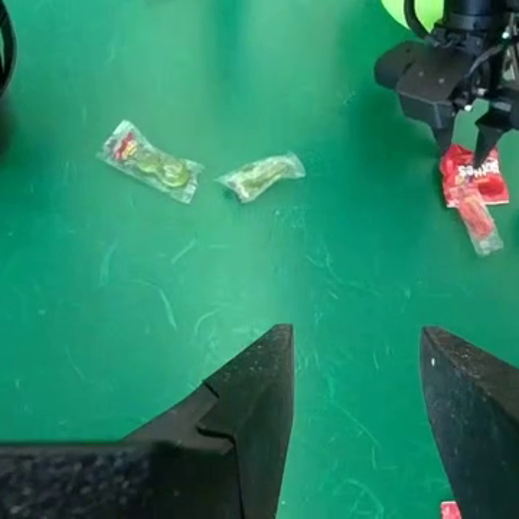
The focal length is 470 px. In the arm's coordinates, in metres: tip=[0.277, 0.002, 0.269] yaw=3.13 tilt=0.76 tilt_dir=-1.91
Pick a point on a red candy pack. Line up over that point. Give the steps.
Red candy pack: pixel (459, 173)
Where the gripper would land: (227, 411)
Offset right in the picture ≈ 0.221 m
Offset up in the picture ≈ 0.237 m
Picture right, in the arm's axes = (cos(yaw), sin(yaw)) = (cos(3.13), sin(3.13)) = (-1.000, 0.012)
Picture up, in the arm's axes = (-sin(yaw), cos(yaw)) = (-0.012, -1.000)
Move = offset right × picture right + offset up × picture up = 0.221 × (-1.000, 0.012) + 0.237 × (-0.012, -1.000) = (-0.224, -0.234) m
Goal = tip + move = (0.277, 0.002) + (-0.224, -0.234) = (0.053, -0.232) m
Length of the move = √((-0.224)² + (-0.234)²) = 0.324 m
Lined up to begin with (within 0.02 m)? 0.324 ≥ 0.02, so no
